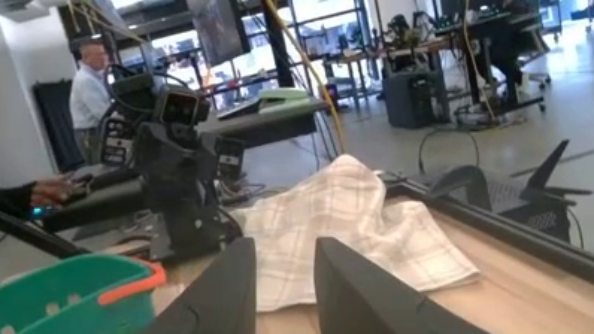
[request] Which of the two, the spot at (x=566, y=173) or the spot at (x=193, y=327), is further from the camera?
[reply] The more distant is the spot at (x=566, y=173).
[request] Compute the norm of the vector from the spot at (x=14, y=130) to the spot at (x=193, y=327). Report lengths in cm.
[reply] About 603 cm.
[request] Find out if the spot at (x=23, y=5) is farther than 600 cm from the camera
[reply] nope
